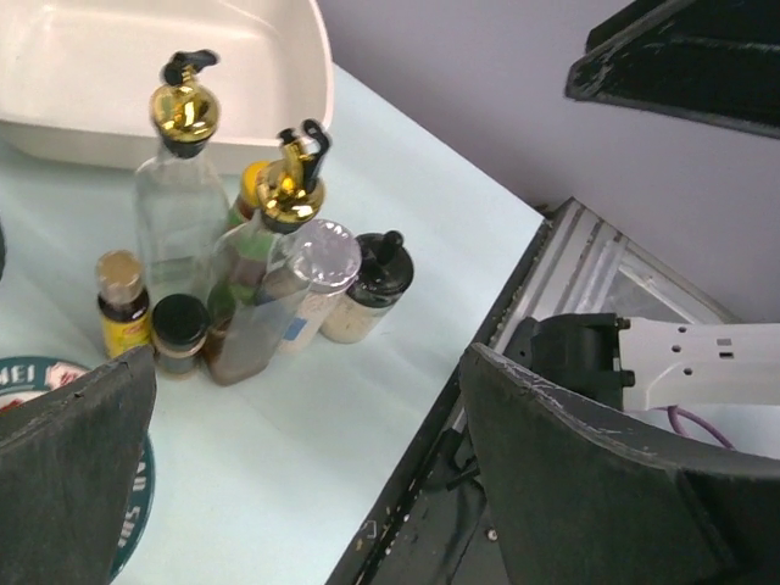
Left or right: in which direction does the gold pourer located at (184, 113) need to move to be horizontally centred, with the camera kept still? right
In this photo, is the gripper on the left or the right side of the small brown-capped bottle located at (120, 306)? right
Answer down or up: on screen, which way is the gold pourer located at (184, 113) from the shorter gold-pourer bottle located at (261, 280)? up
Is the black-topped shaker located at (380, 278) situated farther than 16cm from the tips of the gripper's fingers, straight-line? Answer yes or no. yes
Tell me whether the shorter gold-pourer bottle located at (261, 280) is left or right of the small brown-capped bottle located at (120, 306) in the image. right
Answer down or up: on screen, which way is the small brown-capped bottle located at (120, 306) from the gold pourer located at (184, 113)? down
